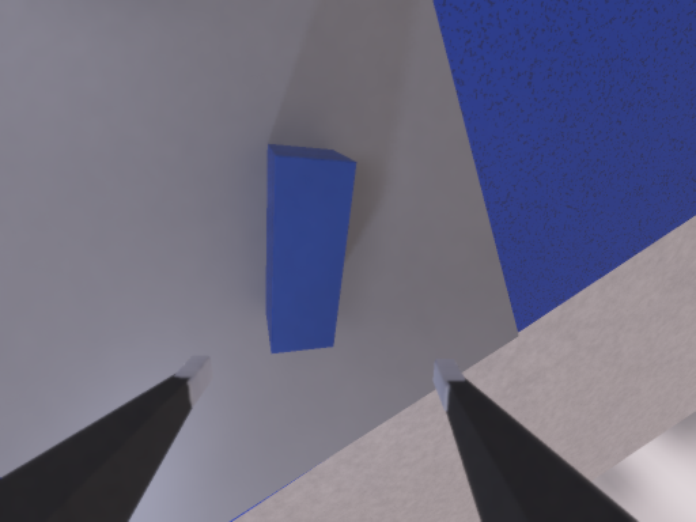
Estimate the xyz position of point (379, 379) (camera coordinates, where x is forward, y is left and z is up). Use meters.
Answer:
(0.305, -0.031, -0.114)

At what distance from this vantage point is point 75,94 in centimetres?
15.1

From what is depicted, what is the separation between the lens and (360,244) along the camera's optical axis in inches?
9.20

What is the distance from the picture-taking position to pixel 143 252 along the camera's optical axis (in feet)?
0.627

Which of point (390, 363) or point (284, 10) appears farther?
point (390, 363)

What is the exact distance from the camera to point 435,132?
0.700 ft

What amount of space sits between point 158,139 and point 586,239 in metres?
0.361

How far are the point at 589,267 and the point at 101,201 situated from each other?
1.358ft

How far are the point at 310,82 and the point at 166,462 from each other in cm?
31.7

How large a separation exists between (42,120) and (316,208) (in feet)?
0.447

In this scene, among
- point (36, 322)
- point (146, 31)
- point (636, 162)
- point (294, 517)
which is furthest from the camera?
point (294, 517)

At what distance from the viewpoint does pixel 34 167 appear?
159mm

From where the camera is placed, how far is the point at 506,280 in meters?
0.298

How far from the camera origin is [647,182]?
0.297 metres

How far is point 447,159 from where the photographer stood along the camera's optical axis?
22.5cm

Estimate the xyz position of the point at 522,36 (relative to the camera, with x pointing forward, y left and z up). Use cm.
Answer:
(20.3, -11.2, 14.4)

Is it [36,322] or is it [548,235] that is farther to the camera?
[548,235]

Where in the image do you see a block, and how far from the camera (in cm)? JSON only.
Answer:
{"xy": [305, 244], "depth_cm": 16.9}
